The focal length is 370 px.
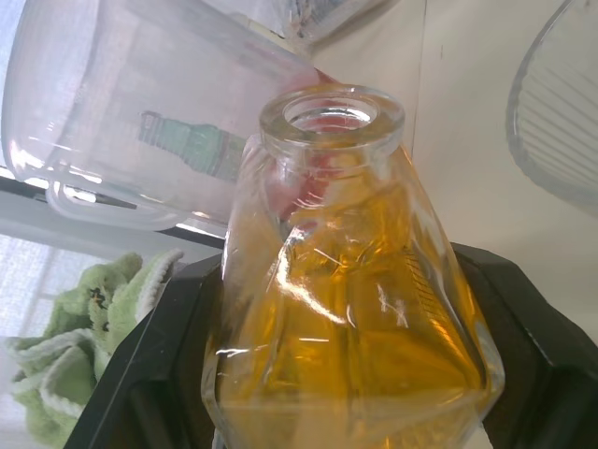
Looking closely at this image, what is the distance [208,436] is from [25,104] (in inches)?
9.32

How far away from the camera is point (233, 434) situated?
63mm

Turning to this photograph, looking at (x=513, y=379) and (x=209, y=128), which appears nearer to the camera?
(x=513, y=379)

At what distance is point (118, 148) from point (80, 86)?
0.139 feet

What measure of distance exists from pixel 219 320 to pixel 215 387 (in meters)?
0.012

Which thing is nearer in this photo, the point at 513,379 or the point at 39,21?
the point at 513,379

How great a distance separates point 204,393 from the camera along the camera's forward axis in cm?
6.1

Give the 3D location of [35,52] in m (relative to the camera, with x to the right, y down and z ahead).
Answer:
(-0.149, -0.097, 0.204)

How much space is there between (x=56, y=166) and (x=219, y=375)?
0.252 m

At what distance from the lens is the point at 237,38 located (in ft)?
0.881

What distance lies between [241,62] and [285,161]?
0.697 feet

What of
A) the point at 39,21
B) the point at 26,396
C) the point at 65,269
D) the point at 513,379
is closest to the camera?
the point at 513,379

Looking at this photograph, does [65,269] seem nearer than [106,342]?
No

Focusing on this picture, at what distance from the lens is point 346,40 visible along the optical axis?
18.18 inches

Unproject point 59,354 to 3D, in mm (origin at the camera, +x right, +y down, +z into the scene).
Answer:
(-170, 92, 257)

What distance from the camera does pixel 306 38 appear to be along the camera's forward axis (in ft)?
1.699

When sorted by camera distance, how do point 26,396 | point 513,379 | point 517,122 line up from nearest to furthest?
point 513,379
point 517,122
point 26,396

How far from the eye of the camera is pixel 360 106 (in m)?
0.092

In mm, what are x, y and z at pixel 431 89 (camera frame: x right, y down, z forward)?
(104, -107, 287)

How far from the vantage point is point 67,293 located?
284 mm

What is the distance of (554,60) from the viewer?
10.0 cm

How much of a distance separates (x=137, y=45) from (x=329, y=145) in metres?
0.210

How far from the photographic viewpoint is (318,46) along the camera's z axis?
20.89 inches
